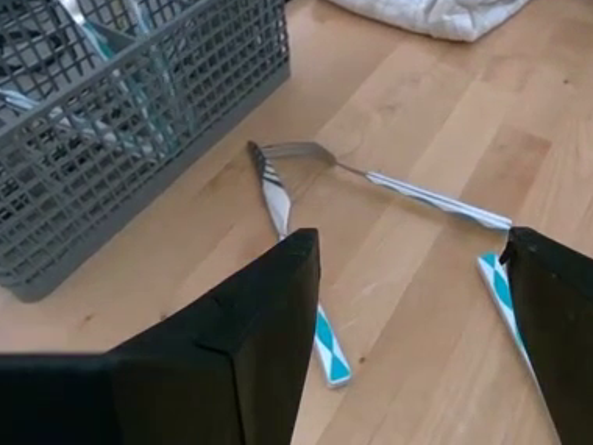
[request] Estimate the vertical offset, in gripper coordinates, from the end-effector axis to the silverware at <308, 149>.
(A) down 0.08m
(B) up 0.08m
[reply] A
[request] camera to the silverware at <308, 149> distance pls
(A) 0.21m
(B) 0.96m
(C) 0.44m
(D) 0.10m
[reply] C
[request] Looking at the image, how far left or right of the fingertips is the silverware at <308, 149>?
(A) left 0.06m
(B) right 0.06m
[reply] A
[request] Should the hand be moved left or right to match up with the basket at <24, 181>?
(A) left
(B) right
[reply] A
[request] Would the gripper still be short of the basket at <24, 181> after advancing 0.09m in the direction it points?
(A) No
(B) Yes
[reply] B
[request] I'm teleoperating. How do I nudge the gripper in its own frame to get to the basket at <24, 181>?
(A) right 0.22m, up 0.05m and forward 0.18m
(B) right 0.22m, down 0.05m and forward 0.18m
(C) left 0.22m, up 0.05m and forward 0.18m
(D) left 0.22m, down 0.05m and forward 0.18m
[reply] D
